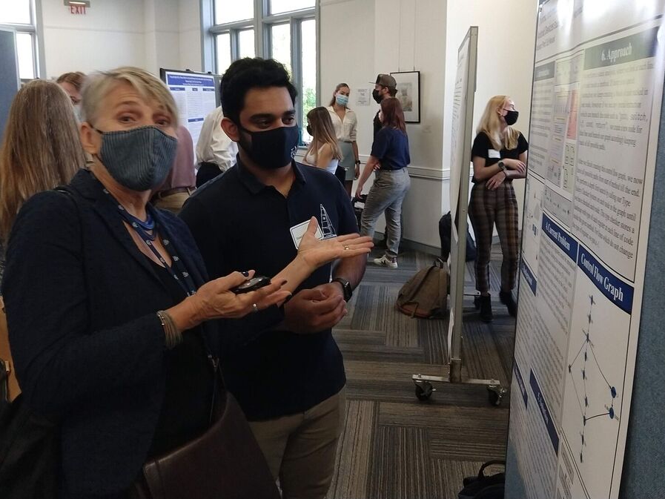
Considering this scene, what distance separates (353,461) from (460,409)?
0.72 metres

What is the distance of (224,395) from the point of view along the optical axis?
115cm

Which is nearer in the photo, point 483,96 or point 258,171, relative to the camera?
point 258,171

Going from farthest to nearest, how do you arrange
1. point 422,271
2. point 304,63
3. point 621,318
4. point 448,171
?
point 304,63 → point 448,171 → point 422,271 → point 621,318

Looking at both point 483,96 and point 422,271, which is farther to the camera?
point 483,96

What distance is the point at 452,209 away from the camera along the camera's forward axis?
2781 millimetres

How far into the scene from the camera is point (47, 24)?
988cm

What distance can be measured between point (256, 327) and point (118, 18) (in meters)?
10.6

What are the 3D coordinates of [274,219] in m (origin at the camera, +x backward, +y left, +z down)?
(-1.44, 0.14, -0.07)

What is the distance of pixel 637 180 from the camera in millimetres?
670

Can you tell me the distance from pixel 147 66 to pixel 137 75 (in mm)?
10318

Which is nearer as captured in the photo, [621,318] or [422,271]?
[621,318]

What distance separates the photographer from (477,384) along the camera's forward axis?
121 inches

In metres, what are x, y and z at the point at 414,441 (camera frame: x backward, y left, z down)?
(-2.67, -0.38, 0.88)

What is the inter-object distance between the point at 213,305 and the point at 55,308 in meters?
0.24

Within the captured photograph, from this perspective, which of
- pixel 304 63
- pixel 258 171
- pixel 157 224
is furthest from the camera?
pixel 304 63

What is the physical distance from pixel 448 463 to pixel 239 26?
8.39 metres

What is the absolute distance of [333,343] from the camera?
1591mm

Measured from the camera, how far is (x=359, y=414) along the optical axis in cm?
290

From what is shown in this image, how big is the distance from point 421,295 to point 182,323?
3.49 metres

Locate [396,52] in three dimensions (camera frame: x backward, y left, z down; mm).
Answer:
(-5944, -656, -2008)

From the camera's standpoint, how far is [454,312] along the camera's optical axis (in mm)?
2750

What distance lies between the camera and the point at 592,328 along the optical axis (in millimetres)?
801
